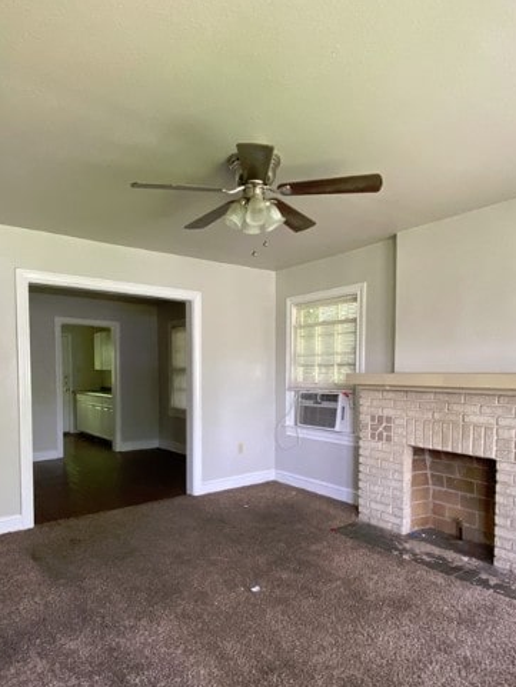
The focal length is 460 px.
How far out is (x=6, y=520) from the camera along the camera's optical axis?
3371 mm

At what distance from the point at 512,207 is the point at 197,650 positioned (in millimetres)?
3351

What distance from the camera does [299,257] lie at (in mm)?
4735

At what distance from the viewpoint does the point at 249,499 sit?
14.4 ft

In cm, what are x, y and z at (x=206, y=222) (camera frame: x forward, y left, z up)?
(272, 31, 68)

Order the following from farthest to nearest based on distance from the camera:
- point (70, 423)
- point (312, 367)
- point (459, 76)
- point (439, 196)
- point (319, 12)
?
point (70, 423) > point (312, 367) > point (439, 196) > point (459, 76) > point (319, 12)

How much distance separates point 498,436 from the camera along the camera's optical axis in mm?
3058

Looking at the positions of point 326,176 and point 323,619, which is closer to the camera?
point 323,619

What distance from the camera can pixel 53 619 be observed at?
2.16m

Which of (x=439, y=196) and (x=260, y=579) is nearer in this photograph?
(x=260, y=579)

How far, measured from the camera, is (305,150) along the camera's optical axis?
253 centimetres

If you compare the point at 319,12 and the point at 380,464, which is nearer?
the point at 319,12

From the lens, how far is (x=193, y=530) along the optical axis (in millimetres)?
3489

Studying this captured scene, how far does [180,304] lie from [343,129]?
4.71m

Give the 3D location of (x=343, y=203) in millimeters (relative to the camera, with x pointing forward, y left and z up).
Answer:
(3254, -562, 915)

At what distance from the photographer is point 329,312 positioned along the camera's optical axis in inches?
190

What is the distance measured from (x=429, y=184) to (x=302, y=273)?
2.09 m

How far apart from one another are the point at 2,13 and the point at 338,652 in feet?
9.12

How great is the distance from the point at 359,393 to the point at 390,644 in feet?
7.38

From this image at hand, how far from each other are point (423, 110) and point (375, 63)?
1.42 feet

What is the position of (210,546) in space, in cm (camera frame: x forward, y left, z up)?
(317, 35, -150)

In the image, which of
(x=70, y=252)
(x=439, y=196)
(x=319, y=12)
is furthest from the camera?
(x=70, y=252)

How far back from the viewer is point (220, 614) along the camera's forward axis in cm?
224
